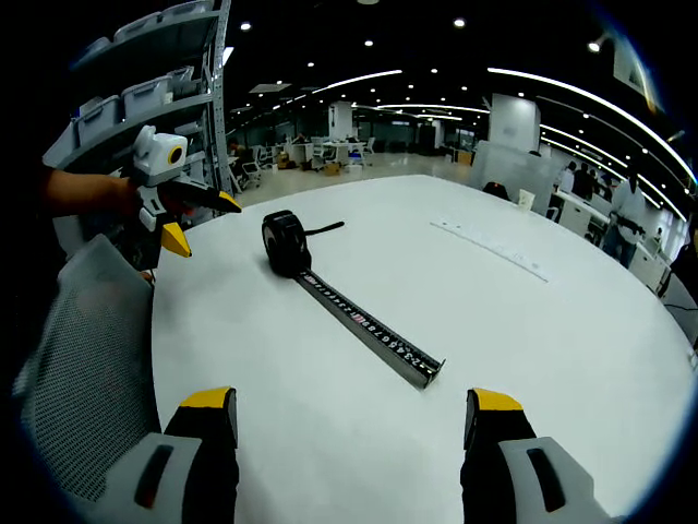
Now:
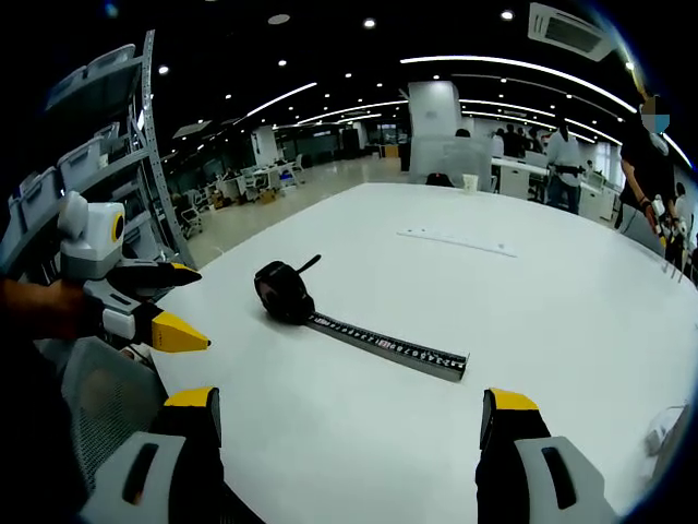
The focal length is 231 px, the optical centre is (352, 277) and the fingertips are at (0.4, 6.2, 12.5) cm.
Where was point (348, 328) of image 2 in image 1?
[332, 292]
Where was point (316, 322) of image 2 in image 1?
[305, 279]
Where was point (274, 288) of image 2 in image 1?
[274, 234]
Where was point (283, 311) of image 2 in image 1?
[278, 260]
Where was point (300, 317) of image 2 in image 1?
[293, 270]
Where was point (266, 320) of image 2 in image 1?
[263, 265]
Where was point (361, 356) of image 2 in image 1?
[332, 324]
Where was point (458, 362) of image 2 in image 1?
[428, 366]
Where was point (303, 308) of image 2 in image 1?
[299, 262]
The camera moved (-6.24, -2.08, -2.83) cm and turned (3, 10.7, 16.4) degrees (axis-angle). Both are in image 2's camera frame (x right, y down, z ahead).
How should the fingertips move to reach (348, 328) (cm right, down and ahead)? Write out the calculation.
Same point in image 1: (332, 292)
Lens distortion: small
With the camera's turn undone = (332, 292) rotated by (-3, -10.7, -16.4) degrees = (295, 316)
Parallax in x = 295 - 348 = -53 px
Pixels from centre = 295 - 352 = -57 px
Depth = (focal length × move right - pixels from centre × move ahead) / parallax = (231 × (-6.24) - (-57) × (-2.83)) / (-53) = (-1441.44 - 161.31) / (-53) = -1602.75 / (-53) = 30.2 cm
Right of the camera = (x - centre x) × depth / focal length = (348 - 352) × 30.2 / 231 = -0.5 cm
Down from the camera = (y - centre y) × depth / focal length = (328 - 277) × 30.2 / 231 = 6.7 cm
From the fingertips = (right, down, depth) - fingertips = (-0.5, 6.7, 30.2) - (0.4, 6.2, 12.5) = (-0.9, 0.5, 17.7) cm
Would the fingertips close on that exact spot? no
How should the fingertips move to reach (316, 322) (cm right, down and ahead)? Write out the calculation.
Same point in image 1: (305, 279)
Lens distortion: small
With the camera's turn undone = (305, 279) rotated by (-3, -10.7, -16.4) degrees = (263, 312)
Parallax in x = 263 - 316 = -53 px
Pixels from centre = 263 - 352 = -89 px
Depth = (focal length × move right - pixels from centre × move ahead) / parallax = (231 × (-6.24) - (-89) × (-2.83)) / (-53) = (-1441.44 - 251.87) / (-53) = -1693.31 / (-53) = 31.9 cm
Right of the camera = (x - centre x) × depth / focal length = (316 - 352) × 31.9 / 231 = -5.0 cm
Down from the camera = (y - centre y) × depth / focal length = (322 - 277) × 31.9 / 231 = 6.2 cm
From the fingertips = (right, down, depth) - fingertips = (-5.0, 6.2, 31.9) - (0.4, 6.2, 12.5) = (-5.4, 0.0, 19.4) cm
Would the fingertips close on that exact spot? no
